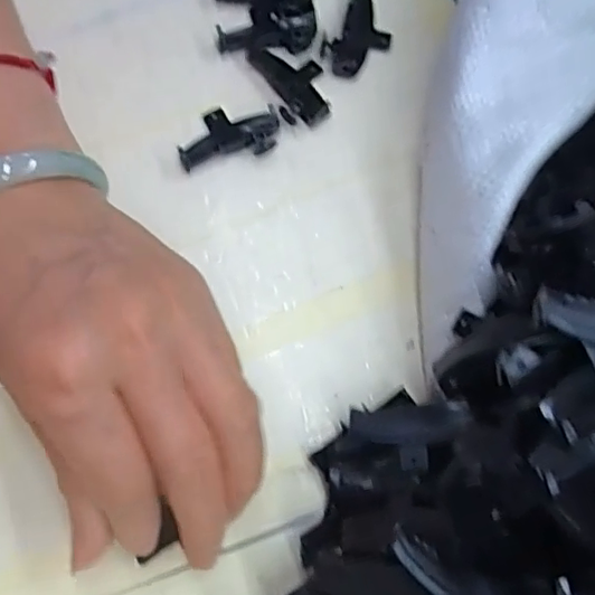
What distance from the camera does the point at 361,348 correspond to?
25.3cm

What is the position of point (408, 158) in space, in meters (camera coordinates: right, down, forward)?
(0.044, -0.056, 0.270)

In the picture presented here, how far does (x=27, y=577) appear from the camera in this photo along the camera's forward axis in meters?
0.23

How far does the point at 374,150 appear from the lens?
0.889ft

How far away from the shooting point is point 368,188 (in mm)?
268

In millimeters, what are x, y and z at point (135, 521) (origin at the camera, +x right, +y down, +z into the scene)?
(-50, 69, 202)

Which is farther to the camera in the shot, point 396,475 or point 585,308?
point 396,475

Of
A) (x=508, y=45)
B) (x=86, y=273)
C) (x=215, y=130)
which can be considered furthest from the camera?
(x=215, y=130)

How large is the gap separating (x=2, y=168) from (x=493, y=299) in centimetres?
16.2

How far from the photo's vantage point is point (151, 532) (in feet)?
0.68

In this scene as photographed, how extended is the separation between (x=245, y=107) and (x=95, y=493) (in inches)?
6.33

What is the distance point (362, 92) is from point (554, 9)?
0.251ft

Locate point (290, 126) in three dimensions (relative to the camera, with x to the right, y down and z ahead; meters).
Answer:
(-0.003, -0.069, 0.270)

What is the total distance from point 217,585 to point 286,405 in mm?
67

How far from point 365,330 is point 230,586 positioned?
103 mm

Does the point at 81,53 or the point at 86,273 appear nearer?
the point at 86,273

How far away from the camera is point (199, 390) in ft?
0.61

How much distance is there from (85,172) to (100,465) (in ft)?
0.32

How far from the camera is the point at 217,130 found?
0.27 m

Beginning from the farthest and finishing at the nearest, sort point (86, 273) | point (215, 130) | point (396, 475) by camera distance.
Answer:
point (215, 130)
point (396, 475)
point (86, 273)

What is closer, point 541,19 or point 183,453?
point 183,453

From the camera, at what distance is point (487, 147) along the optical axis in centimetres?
22.9

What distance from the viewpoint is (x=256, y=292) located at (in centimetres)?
25.6
